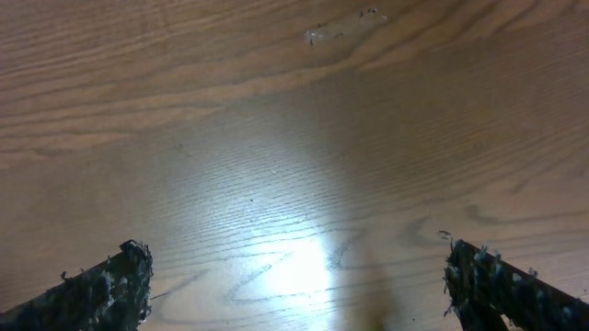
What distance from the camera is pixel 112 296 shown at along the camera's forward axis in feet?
0.259

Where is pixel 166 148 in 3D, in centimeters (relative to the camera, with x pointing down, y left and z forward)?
(-1.7, 13.4, 31.9)

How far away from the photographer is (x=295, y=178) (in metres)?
0.331

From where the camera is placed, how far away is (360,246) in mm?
356

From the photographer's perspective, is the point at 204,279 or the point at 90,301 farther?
the point at 204,279

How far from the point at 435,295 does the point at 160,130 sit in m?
0.386

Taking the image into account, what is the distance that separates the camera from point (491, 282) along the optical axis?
7.2 cm

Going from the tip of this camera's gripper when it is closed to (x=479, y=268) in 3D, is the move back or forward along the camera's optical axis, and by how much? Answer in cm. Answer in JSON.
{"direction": "back", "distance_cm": 1.7}

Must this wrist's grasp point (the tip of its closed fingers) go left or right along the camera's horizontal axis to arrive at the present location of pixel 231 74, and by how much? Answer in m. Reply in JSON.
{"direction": "left", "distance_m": 0.060}

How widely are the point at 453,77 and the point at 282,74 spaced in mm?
177

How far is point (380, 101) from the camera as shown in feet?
1.021

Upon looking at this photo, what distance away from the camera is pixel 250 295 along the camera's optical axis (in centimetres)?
37.1

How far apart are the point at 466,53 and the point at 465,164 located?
0.117m

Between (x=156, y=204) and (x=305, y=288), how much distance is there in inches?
8.00

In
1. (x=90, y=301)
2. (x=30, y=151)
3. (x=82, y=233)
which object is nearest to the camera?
(x=90, y=301)

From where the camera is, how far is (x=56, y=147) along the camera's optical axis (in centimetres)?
31.5

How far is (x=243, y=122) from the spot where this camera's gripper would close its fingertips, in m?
0.238

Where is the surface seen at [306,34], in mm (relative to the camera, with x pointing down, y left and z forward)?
(-127, -14, 292)

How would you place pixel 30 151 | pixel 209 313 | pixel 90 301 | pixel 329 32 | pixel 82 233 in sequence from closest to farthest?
pixel 90 301 → pixel 329 32 → pixel 30 151 → pixel 82 233 → pixel 209 313

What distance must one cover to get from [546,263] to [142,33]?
53.2 cm

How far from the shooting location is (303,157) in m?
0.325

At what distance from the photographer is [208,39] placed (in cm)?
29.1

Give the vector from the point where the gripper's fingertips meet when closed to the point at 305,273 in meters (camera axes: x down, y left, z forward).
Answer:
(0.099, -0.017, 0.269)

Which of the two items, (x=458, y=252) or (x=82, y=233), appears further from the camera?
(x=82, y=233)

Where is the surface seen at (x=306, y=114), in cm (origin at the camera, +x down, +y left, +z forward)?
(-5.2, -1.6, 31.3)

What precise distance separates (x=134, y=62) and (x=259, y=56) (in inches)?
4.87

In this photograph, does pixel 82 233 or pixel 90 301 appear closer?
pixel 90 301
